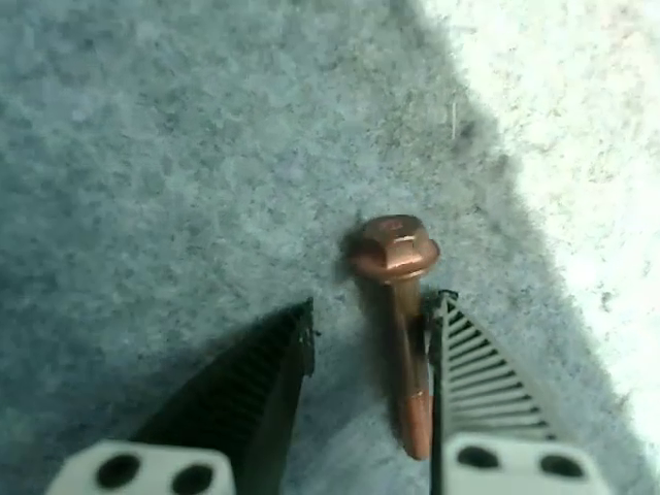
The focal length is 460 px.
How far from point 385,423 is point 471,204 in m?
0.066

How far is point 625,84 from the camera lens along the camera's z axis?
12.5cm

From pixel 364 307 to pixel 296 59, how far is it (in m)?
0.062

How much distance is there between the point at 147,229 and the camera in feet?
0.335

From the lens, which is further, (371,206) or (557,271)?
(557,271)

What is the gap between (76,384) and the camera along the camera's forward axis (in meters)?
0.107

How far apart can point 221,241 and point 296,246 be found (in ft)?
0.058

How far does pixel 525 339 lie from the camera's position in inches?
5.46

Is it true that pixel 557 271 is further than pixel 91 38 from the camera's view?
Yes

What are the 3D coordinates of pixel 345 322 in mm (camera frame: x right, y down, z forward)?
(4, 20, 121)

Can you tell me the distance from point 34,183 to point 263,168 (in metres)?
0.046

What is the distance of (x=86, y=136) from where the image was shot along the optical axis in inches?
3.72

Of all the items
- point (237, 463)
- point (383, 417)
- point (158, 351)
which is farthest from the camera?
point (383, 417)

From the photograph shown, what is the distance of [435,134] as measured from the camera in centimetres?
11.4

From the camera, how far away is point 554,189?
0.128m

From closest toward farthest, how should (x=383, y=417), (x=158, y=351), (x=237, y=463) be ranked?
1. (x=237, y=463)
2. (x=158, y=351)
3. (x=383, y=417)

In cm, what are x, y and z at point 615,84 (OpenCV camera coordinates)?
(7.6, -4.3, 12.4)

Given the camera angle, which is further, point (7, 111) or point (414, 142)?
point (414, 142)

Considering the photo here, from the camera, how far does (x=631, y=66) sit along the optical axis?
124 millimetres

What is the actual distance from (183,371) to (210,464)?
43 millimetres

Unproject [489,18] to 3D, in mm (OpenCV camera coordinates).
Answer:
(38, -54, 111)

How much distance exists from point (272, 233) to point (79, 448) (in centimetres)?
6.9

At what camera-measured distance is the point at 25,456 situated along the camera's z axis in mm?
108
